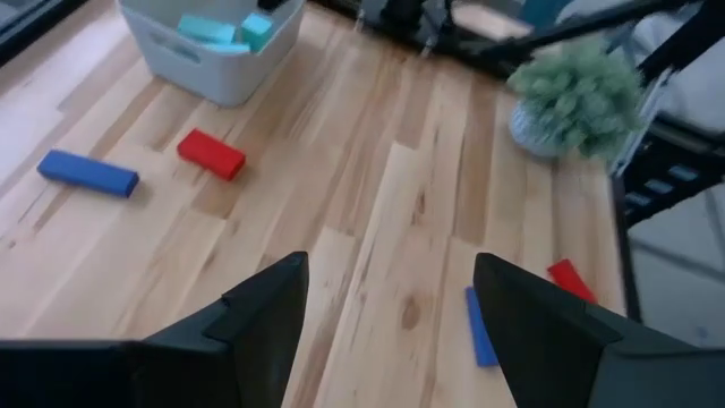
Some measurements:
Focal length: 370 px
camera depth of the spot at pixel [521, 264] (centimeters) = 42
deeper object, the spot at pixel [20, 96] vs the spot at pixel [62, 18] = spot at pixel [62, 18]
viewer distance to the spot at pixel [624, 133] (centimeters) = 42
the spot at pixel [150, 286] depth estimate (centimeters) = 31
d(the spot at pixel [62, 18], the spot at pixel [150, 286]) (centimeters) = 35
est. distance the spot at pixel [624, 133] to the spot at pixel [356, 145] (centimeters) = 31
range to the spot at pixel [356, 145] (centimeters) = 44
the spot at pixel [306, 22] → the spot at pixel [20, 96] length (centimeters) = 35
